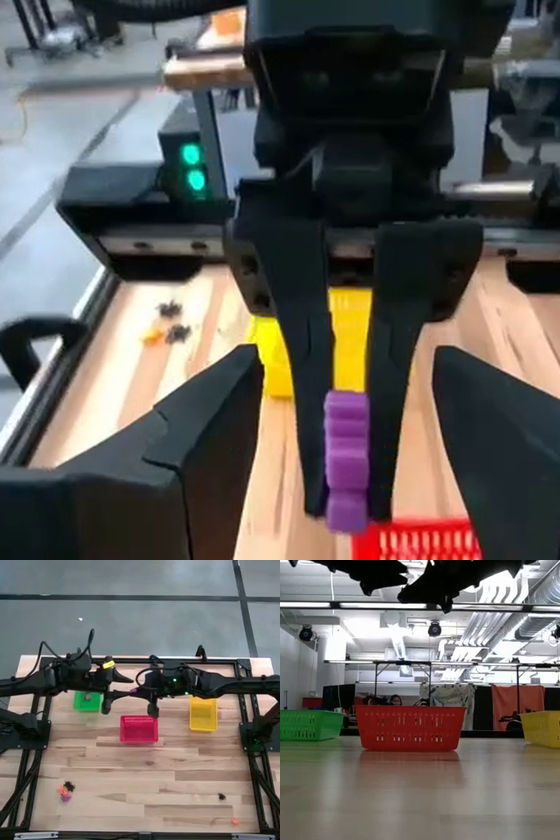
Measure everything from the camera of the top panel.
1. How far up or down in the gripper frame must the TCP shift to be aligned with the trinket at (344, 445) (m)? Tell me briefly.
Approximately 0.023 m down.
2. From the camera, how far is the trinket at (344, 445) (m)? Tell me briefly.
Roughly 0.122 m.
